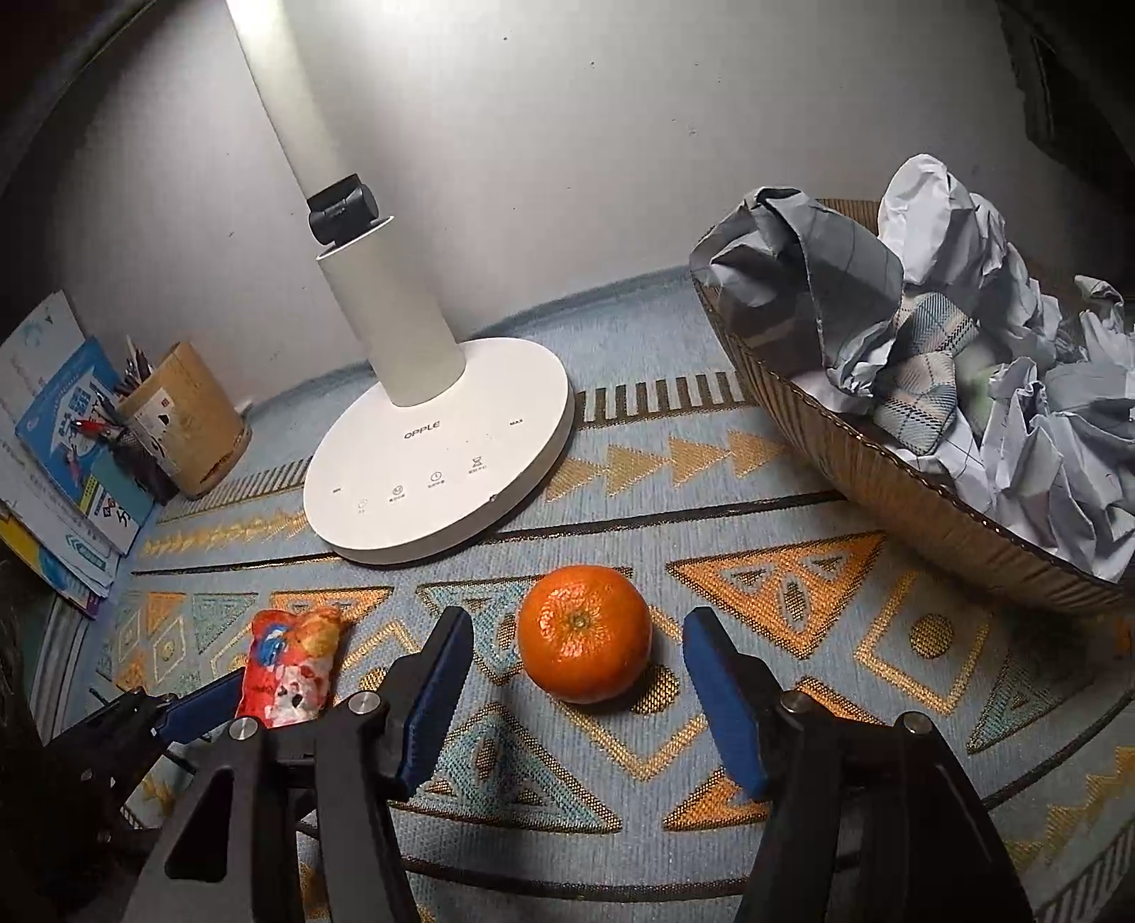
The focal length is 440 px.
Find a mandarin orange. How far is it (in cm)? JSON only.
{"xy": [584, 632], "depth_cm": 11.3}
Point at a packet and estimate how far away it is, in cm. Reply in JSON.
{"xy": [288, 664], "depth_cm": 13.7}
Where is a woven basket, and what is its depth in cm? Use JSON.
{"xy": [852, 455], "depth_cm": 8.3}
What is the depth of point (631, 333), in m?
0.254
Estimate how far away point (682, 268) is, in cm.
24.4
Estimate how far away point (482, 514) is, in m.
0.172
